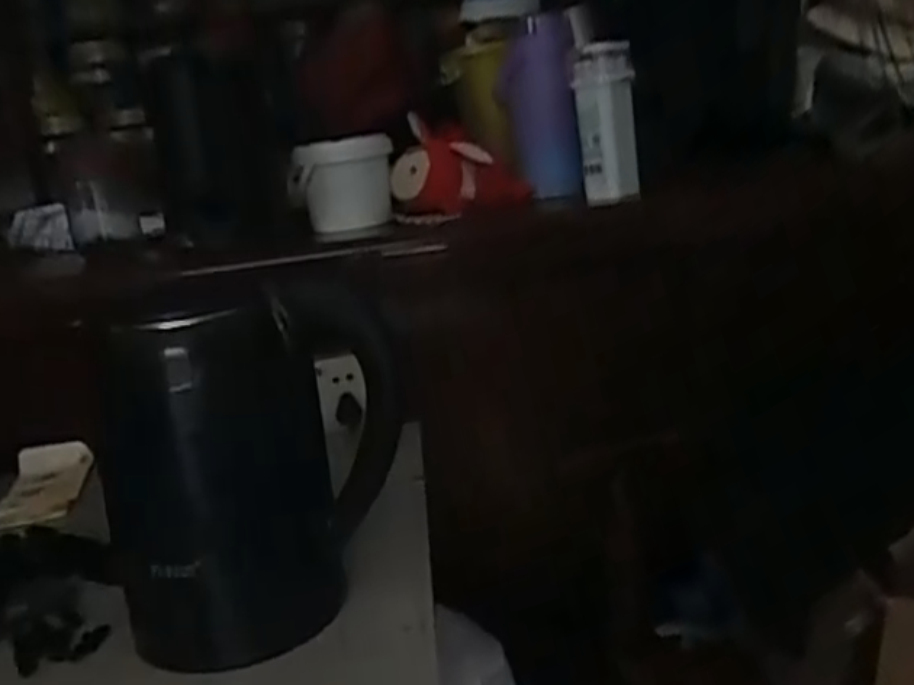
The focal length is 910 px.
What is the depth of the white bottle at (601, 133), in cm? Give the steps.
Edges: (600, 41), (609, 204)
Real size ≈ 16.9 cm
Size in pixels = √((609 - 600)² + (204 - 41)²) = 163 px
Distance from the camera = focal length · real size / size in pixels = 910 · 16.9 / 163 = 94.3 cm
